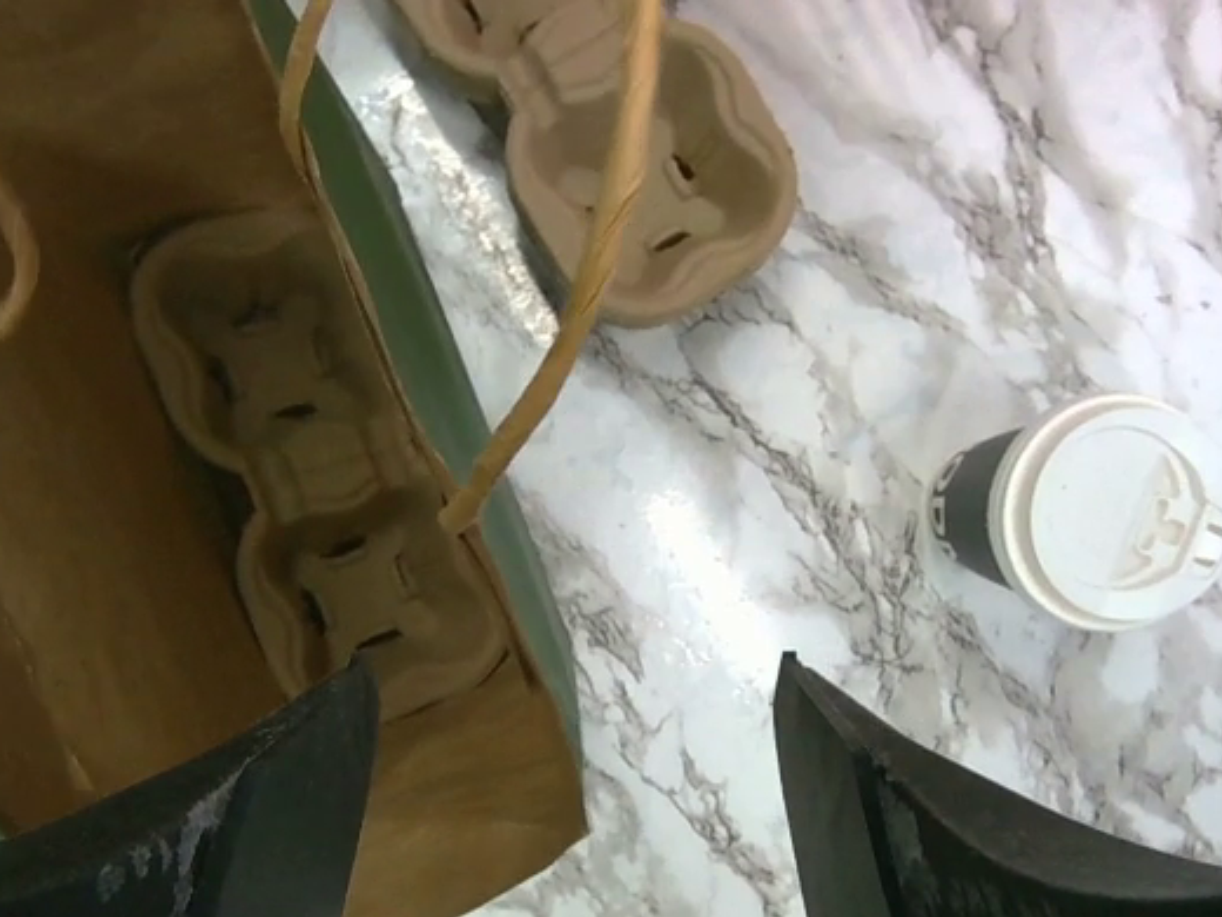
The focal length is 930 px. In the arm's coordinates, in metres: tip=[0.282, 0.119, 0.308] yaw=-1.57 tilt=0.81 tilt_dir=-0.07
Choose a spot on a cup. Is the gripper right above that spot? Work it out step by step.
Cup: pixel (1098, 511)
Where the gripper would land: (552, 574)
Gap right in the image ≈ 0.197 m
Gap up in the image ≈ 0.028 m
Image right, in the arm's axes = (cos(yaw), sin(yaw)) = (cos(-1.57), sin(-1.57)) = (0.001, -1.000)
Image up, in the arm's axes = (-sin(yaw), cos(yaw)) = (1.000, 0.001)
Move = gap right · image right + gap up · image up = 0.197 · (0.001, -1.000) + 0.028 · (1.000, 0.001) = (0.028, -0.197) m
Target = tip + move = (0.282, 0.119) + (0.028, -0.197) = (0.310, -0.078) m
Distance to move = √(0.028² + (-0.197)²) = 0.199 m
Lined up (within 0.02 m)? 0.199 ≥ 0.02, so no
